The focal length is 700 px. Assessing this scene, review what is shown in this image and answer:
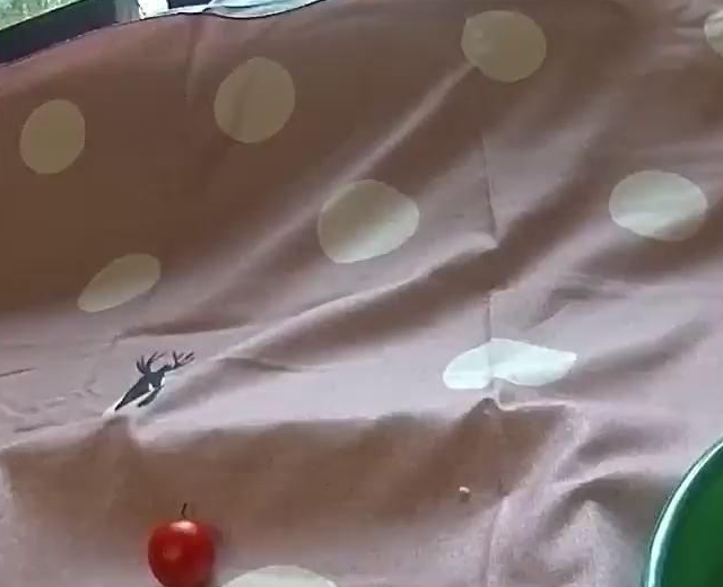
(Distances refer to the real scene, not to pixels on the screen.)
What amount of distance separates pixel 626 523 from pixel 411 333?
0.602 ft

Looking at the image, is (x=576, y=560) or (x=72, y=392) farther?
(x=72, y=392)

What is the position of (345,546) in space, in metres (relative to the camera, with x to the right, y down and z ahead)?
(-0.006, 0.098, 0.257)

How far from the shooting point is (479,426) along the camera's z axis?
0.896 ft

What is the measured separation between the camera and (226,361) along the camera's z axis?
34.8cm

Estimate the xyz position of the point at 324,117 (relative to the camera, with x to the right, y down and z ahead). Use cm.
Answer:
(-2.7, -14.0, 53.6)

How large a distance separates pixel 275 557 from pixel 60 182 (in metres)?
0.438

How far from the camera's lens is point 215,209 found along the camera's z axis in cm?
53.7

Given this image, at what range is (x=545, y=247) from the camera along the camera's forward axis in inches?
17.05

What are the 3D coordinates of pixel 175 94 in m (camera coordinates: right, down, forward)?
(-0.149, -0.174, 0.554)

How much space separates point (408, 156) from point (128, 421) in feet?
0.928

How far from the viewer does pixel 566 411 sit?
0.885 ft

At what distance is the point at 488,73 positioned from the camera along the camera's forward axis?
515 millimetres

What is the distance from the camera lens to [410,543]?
9.91 inches

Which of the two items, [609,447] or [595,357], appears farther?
[595,357]

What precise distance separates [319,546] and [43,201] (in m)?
0.448

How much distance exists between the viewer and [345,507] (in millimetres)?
267

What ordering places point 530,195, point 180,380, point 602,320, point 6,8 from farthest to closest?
1. point 6,8
2. point 530,195
3. point 602,320
4. point 180,380

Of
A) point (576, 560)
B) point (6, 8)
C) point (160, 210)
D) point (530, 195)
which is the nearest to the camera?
point (576, 560)

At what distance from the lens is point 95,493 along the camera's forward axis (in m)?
0.288

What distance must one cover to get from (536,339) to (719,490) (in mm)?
200

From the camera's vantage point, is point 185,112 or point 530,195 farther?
point 185,112

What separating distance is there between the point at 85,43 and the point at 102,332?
0.969 feet
